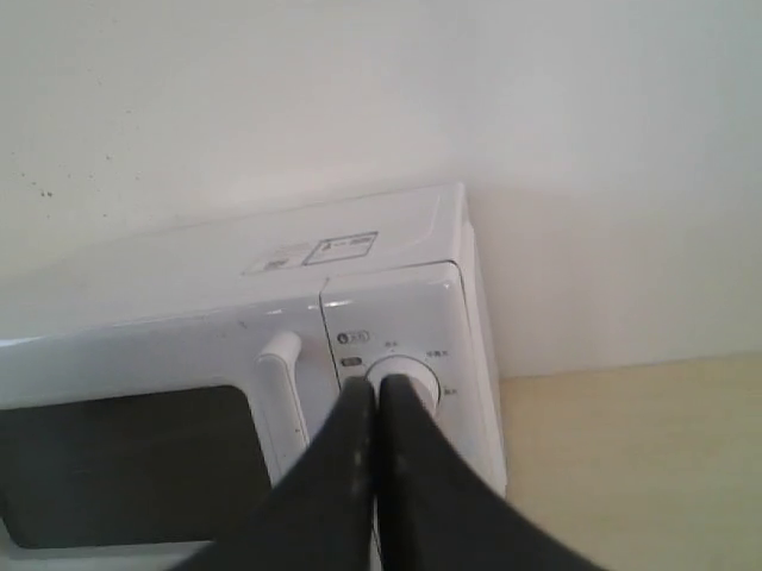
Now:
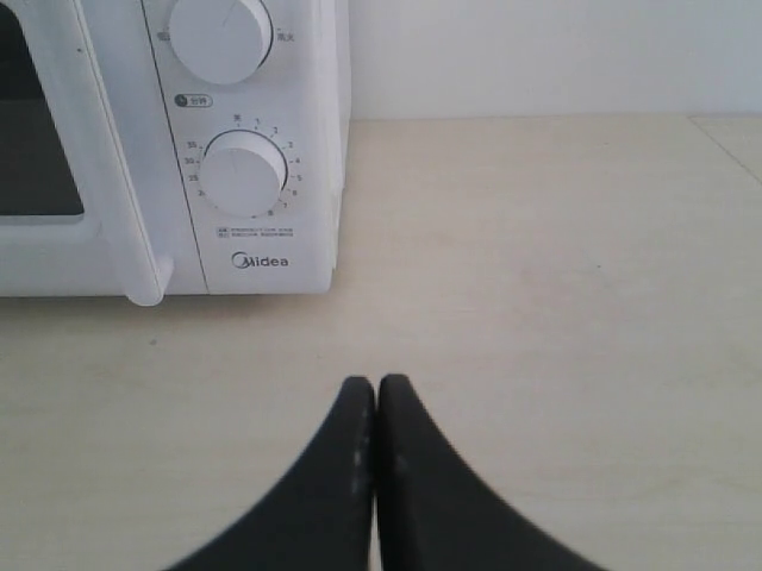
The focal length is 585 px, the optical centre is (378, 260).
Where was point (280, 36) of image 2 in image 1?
[447, 393]
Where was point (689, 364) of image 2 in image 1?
out of view
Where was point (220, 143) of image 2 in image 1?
hidden
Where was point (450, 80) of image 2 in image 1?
[591, 338]
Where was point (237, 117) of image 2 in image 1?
hidden
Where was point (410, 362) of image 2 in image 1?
out of view
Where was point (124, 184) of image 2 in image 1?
hidden
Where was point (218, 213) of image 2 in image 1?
hidden
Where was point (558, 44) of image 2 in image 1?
[695, 295]
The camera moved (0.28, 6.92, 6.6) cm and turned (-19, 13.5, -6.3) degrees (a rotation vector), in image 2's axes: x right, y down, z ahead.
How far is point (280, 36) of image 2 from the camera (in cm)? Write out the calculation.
In image 1: (447, 393)
Lens distortion: small
With the camera's turn undone = (447, 393) rotated by (19, -13.5, 6.3) degrees = (303, 195)
Disparity in y = 195 - 36 = 159 px
Pixels from centre = 195 - 260 = -65 px
Depth = (focal length · move down - pixels from centre · move ahead) / disparity = (585 · 6.92 - (-65) · 6.6) / 159 = (4048.2 - (-429)) / 159 = 4477.2 / 159 = 28.2 cm
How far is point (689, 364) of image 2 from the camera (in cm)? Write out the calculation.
In image 1: out of view, so can't triangulate
Depth by eye ≈ 35.0 cm
